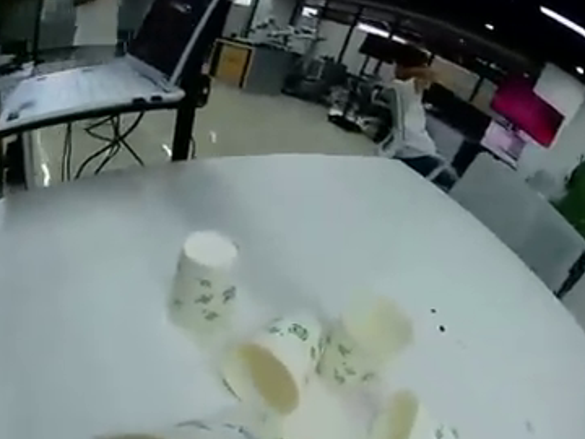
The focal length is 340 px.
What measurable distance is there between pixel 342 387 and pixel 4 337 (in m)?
0.348

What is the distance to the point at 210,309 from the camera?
0.302 meters

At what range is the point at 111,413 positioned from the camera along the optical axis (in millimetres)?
217

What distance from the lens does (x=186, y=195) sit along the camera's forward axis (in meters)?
0.526

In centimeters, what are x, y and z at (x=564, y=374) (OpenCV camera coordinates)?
(56.6, 26.1, 48.3)

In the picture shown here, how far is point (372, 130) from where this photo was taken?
4.414m

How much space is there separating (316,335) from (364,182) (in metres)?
0.586

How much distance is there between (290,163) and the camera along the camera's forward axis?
30.14 inches

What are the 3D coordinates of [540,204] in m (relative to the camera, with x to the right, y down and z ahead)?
(0.716, -0.099, 0.819)

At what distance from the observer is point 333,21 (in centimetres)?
481.3

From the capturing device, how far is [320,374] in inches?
12.35

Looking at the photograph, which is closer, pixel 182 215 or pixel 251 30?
pixel 182 215

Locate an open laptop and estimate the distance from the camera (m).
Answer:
(177, 26), 0.452 m

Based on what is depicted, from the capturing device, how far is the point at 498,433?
317 mm

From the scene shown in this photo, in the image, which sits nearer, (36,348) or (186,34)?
(36,348)

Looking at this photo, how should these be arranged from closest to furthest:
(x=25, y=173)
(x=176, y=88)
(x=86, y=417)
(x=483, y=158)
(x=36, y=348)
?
(x=86, y=417)
(x=36, y=348)
(x=176, y=88)
(x=483, y=158)
(x=25, y=173)

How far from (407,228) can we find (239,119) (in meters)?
3.057

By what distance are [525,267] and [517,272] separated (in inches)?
4.14
